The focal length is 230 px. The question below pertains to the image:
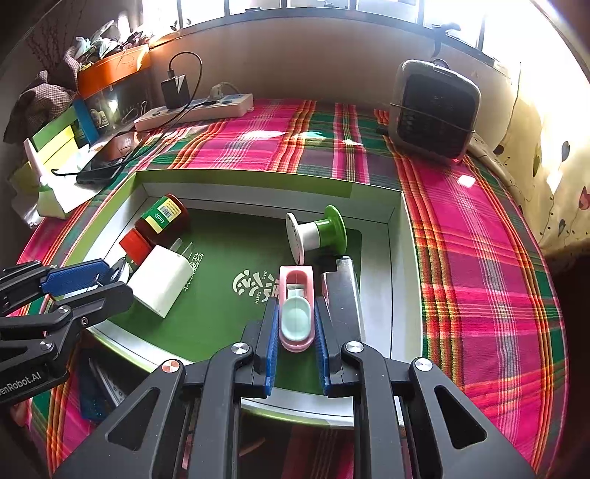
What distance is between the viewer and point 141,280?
0.12 m

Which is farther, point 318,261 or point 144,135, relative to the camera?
point 144,135

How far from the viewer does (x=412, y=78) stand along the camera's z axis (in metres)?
0.19

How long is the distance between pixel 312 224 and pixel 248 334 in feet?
0.25

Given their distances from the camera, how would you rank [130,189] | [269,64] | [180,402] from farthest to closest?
1. [269,64]
2. [130,189]
3. [180,402]

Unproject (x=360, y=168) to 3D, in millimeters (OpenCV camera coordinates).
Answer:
(73, -85, 229)

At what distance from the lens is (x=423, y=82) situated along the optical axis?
0.18 metres

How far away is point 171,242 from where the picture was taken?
15.2cm

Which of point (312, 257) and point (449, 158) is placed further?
point (449, 158)

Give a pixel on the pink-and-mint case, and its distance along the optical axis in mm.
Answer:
(296,313), 108 mm

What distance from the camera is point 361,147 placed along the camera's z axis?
26.0 centimetres

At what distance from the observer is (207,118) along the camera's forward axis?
335 millimetres

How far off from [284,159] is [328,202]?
10.2 centimetres

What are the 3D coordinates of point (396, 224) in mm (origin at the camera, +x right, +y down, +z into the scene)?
(74, -16, 150)

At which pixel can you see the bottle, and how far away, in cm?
[162, 219], 14.3 cm

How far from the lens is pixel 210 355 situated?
114mm

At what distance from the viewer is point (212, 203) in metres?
0.19

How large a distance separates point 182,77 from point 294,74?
23.2cm

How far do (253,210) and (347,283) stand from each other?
9.6 cm
